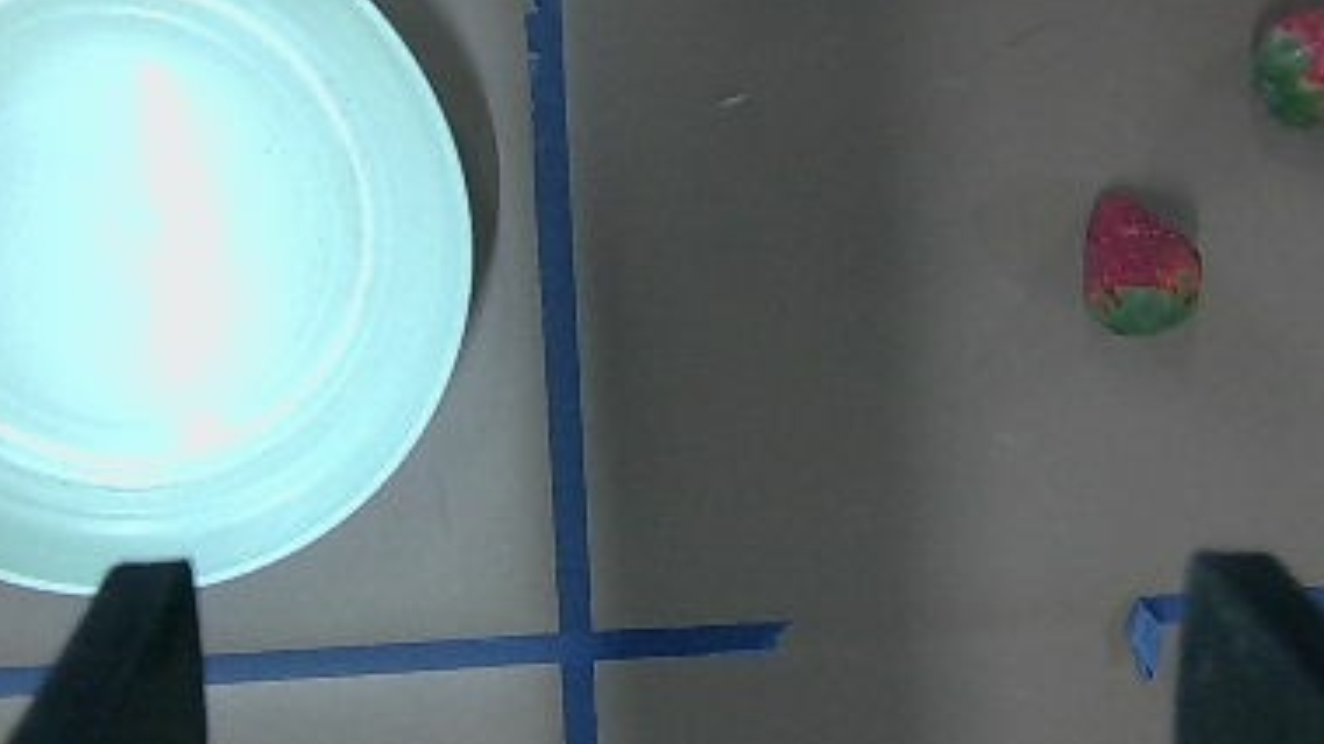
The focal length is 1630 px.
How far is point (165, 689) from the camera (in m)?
0.133
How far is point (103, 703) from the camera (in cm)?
11.8
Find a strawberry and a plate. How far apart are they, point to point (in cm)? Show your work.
Strawberry: pixel (1144, 263), depth ~ 43.6 cm
Plate: pixel (96, 211), depth ~ 44.4 cm
Offset in the image plane ~ 28.2 cm
Depth offset = 44.4 - 43.6 = 0.8 cm
Total distance = sqrt(offset in the image plane**2 + depth offset**2) = sqrt(28.2**2 + 0.8**2) = 28.2 cm
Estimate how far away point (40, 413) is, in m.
0.456
